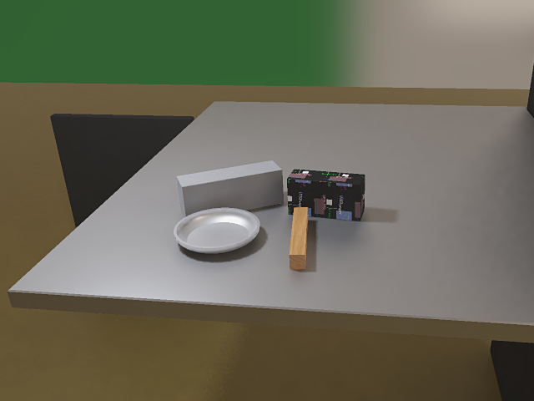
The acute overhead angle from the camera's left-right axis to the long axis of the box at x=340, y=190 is 18 deg.
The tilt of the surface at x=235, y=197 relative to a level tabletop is 90 deg.
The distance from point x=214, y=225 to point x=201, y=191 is 6 centimeters.
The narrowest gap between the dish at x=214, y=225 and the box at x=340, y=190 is 7 centimeters.
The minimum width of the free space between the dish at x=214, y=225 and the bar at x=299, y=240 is 5 centimeters.
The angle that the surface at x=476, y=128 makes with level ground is 0 deg.
